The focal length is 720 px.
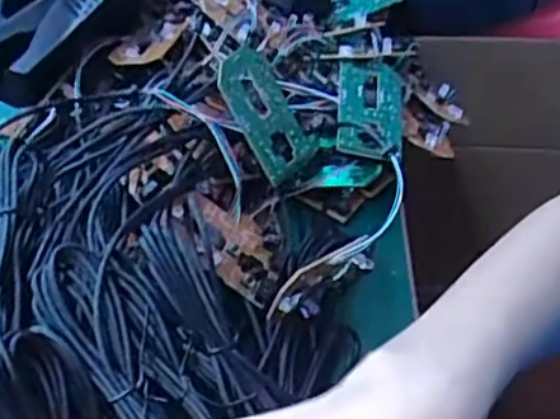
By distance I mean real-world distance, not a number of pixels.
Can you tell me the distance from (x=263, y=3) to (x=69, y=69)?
141 mm

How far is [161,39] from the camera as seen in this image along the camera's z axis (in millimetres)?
448

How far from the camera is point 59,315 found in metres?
0.29

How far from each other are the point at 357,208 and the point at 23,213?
0.20 meters

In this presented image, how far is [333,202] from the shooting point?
0.43 metres

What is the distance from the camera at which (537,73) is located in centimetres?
87.3

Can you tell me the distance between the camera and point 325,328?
0.37 m

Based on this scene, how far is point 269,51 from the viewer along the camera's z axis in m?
0.45

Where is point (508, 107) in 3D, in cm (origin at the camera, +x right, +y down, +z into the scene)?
(28.0, -12.1, 93.6)

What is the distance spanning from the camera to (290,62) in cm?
44.8

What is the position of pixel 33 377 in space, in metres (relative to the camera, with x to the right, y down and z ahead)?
(-0.099, 0.067, 0.276)

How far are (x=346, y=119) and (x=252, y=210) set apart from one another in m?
0.07

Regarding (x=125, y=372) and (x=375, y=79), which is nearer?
(x=125, y=372)

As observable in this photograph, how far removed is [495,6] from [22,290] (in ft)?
2.69

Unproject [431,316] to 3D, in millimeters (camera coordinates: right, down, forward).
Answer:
(61, 44, 292)

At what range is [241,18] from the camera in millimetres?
448

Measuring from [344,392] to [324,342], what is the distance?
11.6cm

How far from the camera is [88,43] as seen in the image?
44.8 centimetres

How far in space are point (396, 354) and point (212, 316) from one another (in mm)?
85
